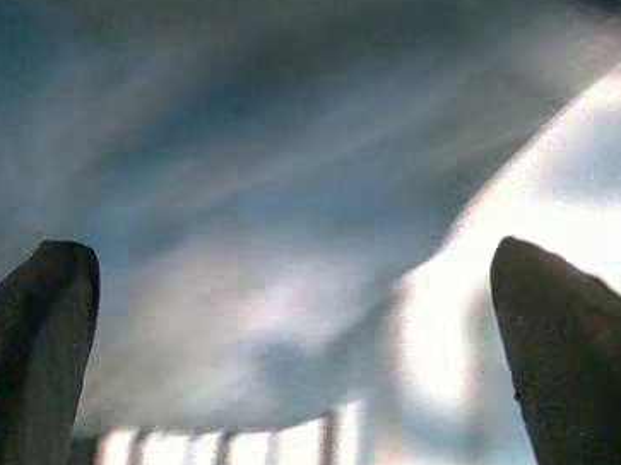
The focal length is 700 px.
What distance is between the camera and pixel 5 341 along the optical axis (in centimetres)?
6.2

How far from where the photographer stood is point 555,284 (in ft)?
0.301

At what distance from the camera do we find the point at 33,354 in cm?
6.7

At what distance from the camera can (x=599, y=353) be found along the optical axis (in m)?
0.080
